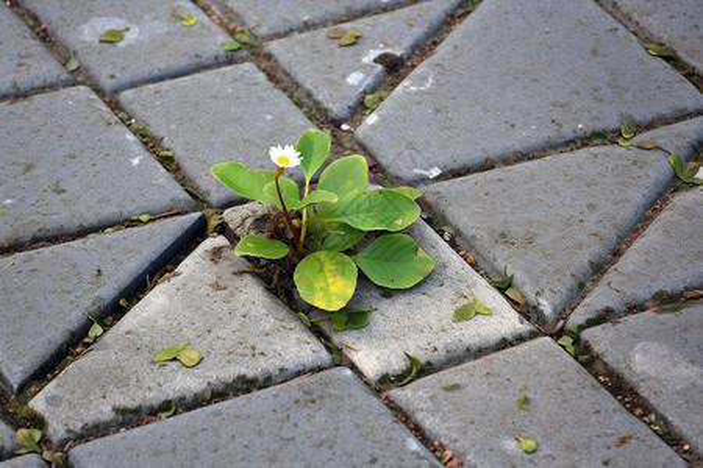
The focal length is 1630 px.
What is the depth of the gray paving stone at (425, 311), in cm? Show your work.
Edges: (410, 227), (525, 338)
Real size ≈ 9.9 cm
Size in pixels = √((525 - 410)² + (338 - 227)²) = 160 px
Distance from the camera = focal length × real size / size in pixels = 1630 × 9.9 / 160 = 100.9 cm
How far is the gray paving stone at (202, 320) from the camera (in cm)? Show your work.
Edges: (51, 441), (246, 263)
Real size ≈ 16.0 cm
Size in pixels = √((246 - 51)² + (441 - 263)²) = 264 px
Distance from the camera = focal length × real size / size in pixels = 1630 × 16.0 / 264 = 98.8 cm
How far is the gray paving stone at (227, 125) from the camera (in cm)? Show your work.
Edges: (129, 89), (240, 199)
Real size ≈ 11.1 cm
Size in pixels = √((240 - 129)² + (199 - 89)²) = 156 px
Distance from the camera = focal length × real size / size in pixels = 1630 × 11.1 / 156 = 116.0 cm
